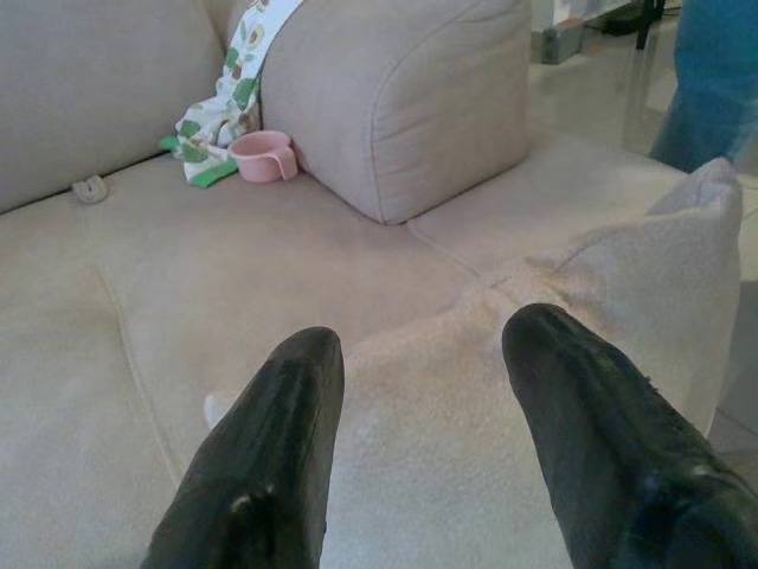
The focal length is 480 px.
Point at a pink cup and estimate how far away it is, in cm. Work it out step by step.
Pixel: (264, 157)
Opposite edges: (238, 164), (293, 150)
Apparent size = √((293 − 238)² + (164 − 150)²) = 57 px
Real size ≈ 7.0 cm
Depth = focal length × real size ÷ apparent size = 480 × 7.0 ÷ 57 = 58.9 cm
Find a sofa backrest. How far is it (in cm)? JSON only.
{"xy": [101, 76], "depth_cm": 65.9}
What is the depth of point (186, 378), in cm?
37.8
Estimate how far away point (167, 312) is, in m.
0.437
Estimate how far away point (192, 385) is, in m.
0.372
